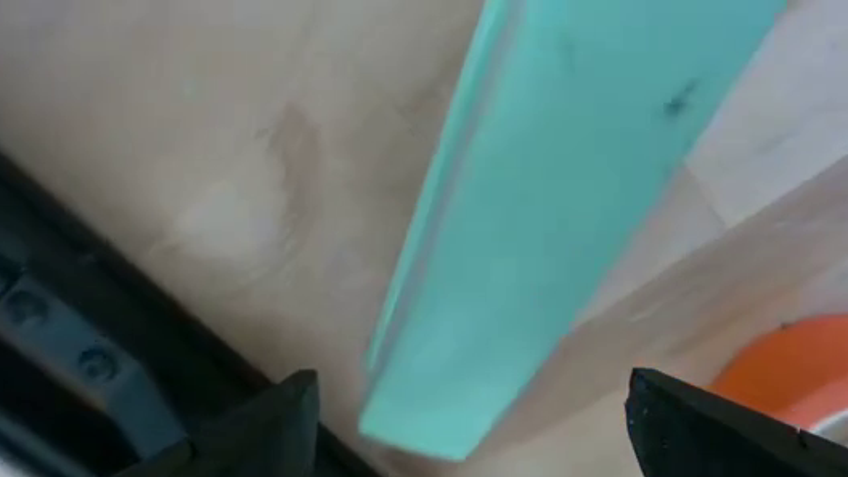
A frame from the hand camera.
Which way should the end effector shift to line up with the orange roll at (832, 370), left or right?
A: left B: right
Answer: B
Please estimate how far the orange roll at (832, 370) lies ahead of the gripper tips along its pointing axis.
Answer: 0.6 in
